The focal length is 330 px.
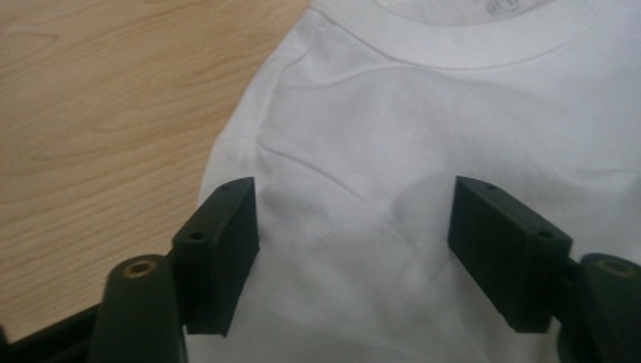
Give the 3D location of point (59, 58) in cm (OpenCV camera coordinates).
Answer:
(-10.7, -5.0, 13.2)

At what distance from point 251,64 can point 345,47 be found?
39 mm

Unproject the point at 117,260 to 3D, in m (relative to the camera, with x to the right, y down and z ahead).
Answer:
(-0.066, 0.026, 0.106)

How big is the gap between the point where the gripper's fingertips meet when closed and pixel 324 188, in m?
0.010

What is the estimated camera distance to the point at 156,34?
0.137 m

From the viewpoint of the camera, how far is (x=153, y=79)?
0.425 feet

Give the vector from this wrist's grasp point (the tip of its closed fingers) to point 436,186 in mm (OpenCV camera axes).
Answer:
(31, -6, 2)

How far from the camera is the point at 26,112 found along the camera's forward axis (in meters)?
0.124

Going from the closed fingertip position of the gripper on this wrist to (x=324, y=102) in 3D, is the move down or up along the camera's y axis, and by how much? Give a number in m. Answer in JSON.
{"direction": "up", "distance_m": 0.038}

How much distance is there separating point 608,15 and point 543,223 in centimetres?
13.5

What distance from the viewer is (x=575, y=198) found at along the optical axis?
0.115 m

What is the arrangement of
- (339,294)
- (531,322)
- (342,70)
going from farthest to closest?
(342,70) > (339,294) > (531,322)

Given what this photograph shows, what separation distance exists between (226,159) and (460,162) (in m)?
0.085

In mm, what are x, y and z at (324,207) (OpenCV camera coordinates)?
(1, 9, 113)

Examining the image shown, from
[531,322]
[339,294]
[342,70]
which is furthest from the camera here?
[342,70]

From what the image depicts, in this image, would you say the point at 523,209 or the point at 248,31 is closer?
the point at 523,209

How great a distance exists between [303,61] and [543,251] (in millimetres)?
106

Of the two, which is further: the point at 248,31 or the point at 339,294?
the point at 248,31

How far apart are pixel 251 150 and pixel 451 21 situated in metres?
0.102

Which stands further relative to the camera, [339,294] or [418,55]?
[418,55]

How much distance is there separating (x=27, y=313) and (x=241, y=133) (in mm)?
87

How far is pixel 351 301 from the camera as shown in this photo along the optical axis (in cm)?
10.2

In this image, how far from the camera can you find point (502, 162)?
119mm

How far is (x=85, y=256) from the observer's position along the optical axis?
10.6 centimetres

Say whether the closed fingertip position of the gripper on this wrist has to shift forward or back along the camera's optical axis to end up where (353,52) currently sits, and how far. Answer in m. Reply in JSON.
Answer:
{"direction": "forward", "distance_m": 0.021}

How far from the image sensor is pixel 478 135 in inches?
4.83

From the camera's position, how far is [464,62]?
13.4 centimetres
